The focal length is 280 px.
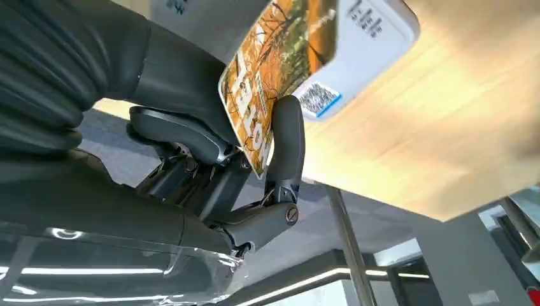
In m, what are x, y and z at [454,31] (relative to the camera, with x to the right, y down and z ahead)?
(0.122, -0.082, 0.180)

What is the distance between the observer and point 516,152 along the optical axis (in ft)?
1.07

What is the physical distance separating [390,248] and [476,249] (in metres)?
2.55

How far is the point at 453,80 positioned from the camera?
216mm

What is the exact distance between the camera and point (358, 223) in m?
2.39

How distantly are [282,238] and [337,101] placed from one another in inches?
94.33

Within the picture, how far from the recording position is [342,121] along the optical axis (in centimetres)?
23.5

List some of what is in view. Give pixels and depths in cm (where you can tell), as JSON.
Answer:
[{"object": "orange printed card", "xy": [275, 67]}, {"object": "white sensor", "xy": [362, 39], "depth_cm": 14.2}]

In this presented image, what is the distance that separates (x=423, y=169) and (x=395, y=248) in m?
3.20

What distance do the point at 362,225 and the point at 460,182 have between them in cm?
225.1

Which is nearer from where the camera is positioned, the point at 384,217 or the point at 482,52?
the point at 482,52

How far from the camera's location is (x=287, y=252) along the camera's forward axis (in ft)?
8.93

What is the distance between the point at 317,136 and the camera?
0.803 feet

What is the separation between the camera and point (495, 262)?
0.78 metres

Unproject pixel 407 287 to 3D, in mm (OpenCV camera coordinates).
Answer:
(1636, 1581, 3267)

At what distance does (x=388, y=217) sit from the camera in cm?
237.4

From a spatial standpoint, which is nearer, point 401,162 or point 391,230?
point 401,162

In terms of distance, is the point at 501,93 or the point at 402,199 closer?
the point at 501,93
